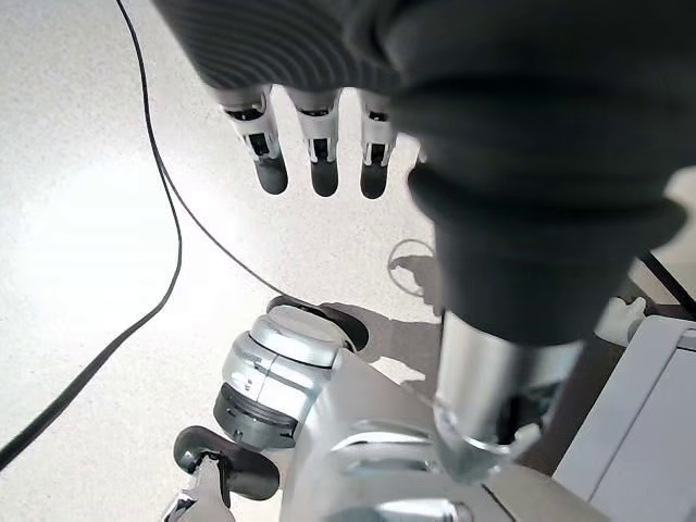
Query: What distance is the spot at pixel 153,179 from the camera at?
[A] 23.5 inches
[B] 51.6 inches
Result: [A]
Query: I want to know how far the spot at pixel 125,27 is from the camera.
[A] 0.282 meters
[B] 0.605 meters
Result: [B]
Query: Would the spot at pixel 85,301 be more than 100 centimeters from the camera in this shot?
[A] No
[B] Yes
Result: [A]
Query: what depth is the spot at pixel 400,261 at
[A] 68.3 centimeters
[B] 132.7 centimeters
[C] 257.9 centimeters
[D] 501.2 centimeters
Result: [A]
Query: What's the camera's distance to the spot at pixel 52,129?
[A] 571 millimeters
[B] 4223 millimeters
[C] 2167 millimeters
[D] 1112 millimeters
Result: [A]
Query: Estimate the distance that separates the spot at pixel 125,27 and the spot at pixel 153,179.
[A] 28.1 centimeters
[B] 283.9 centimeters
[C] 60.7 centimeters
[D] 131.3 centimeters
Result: [A]
